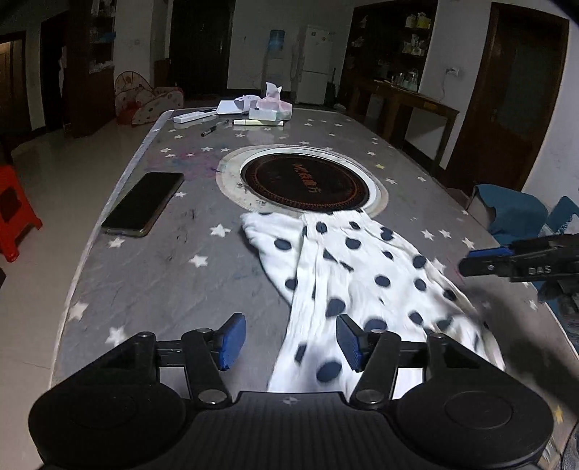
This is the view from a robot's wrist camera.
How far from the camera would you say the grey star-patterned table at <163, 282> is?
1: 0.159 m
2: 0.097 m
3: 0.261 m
3
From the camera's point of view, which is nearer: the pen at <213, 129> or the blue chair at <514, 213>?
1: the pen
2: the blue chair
1
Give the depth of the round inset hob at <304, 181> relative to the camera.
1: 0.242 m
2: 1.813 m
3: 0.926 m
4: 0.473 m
4
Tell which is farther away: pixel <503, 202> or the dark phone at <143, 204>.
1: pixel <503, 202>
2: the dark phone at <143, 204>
1
